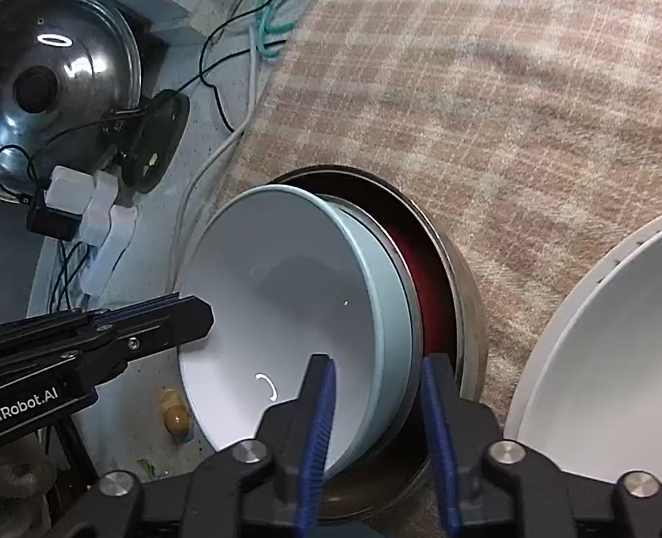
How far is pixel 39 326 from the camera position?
0.586 ft

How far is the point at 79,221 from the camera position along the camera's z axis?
18.95 inches

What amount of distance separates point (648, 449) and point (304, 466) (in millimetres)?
141

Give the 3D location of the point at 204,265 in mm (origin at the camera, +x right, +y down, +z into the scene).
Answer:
(-56, -1, 191)

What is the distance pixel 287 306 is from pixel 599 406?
0.130 m

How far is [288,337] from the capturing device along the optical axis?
18.6cm

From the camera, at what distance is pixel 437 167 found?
0.228m

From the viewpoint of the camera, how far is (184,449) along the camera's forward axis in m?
0.371

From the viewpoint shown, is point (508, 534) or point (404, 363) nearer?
point (508, 534)

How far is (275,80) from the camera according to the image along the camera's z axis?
1.061ft

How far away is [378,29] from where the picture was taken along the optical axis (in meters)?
0.274

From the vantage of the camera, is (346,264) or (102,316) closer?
(346,264)

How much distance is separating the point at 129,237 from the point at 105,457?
0.910ft

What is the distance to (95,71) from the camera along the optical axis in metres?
0.510

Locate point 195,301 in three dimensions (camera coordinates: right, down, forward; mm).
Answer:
(-60, 15, 188)

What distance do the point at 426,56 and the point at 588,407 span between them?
21.4 cm

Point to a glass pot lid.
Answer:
[41, 91]

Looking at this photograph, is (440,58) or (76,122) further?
(76,122)
